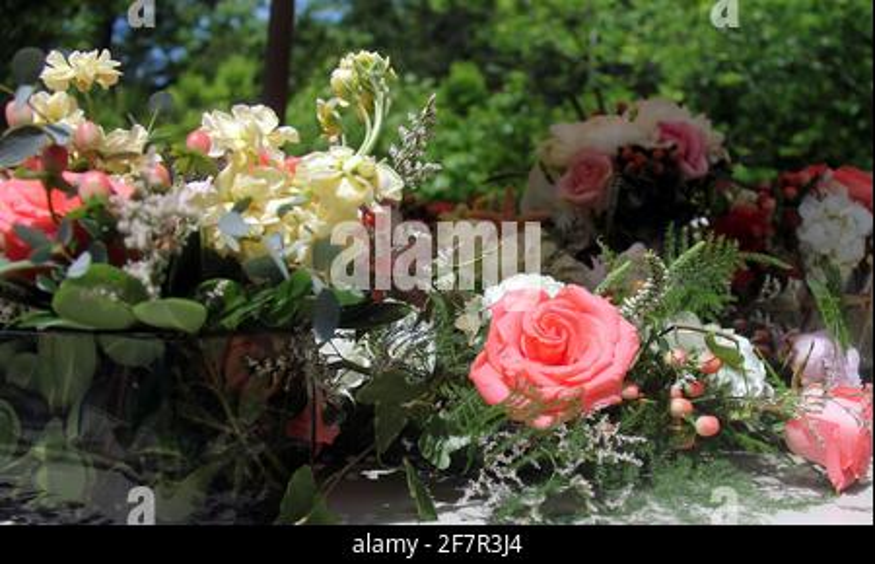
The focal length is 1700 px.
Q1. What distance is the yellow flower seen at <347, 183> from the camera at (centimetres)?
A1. ~89.4 centimetres.

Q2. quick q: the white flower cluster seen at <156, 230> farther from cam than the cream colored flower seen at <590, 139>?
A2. No.

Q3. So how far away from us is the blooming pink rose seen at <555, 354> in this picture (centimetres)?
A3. ~95.6 centimetres.

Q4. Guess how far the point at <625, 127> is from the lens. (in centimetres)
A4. ~135.5 centimetres.

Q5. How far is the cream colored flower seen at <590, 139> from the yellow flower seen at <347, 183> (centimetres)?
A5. ~49.5 centimetres.

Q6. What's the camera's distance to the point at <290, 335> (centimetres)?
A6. ~89.6 centimetres.

